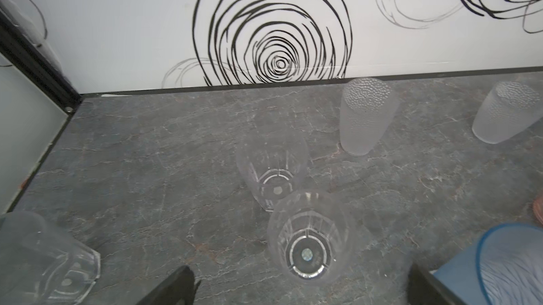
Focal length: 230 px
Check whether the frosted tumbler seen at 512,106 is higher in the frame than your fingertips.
Yes.
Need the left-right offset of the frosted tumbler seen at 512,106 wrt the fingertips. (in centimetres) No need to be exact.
31 cm right, roughly.
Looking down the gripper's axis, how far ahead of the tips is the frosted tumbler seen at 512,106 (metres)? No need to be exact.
Close to 0.26 m.
